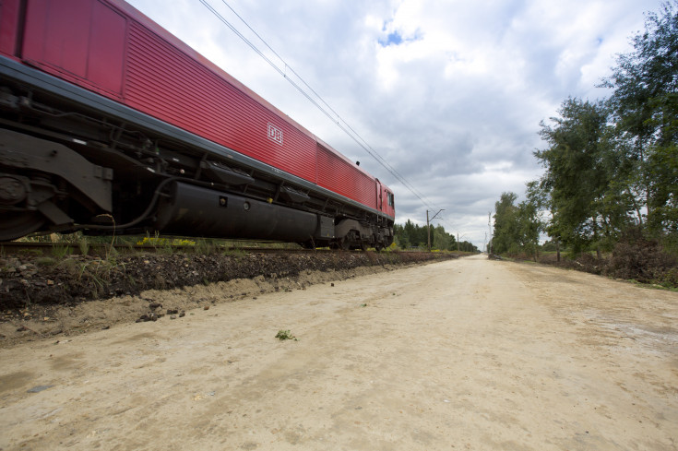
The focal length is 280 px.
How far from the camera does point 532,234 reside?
29.4 m

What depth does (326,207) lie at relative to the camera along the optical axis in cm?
924

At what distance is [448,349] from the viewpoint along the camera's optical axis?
2.10m

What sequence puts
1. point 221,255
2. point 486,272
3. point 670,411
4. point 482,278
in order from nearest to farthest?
point 670,411 < point 221,255 < point 482,278 < point 486,272

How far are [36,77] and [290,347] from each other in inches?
140

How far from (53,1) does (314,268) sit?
5.39 m

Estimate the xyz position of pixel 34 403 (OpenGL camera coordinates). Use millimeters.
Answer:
(-1406, -822, -1308)

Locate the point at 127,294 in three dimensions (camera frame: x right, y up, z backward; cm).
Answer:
(-223, -73, -299)

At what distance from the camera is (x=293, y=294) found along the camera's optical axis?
4457 millimetres

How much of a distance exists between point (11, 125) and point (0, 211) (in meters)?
0.87

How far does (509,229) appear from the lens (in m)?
39.5

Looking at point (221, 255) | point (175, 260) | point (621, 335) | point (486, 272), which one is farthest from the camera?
point (486, 272)

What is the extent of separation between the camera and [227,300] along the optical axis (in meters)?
3.80

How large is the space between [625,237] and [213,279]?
47.6 feet

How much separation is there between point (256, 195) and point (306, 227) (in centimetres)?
179

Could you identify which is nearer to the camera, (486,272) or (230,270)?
(230,270)

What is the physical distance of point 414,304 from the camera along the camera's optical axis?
3.80m

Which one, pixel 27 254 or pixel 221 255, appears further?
pixel 221 255

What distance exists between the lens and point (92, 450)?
100cm

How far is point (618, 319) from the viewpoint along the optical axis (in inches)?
127

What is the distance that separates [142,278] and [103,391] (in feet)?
6.74

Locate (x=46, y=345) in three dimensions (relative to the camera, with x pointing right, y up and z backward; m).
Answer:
(-2.09, -0.86, -2.03)

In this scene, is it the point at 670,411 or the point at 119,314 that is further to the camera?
the point at 119,314
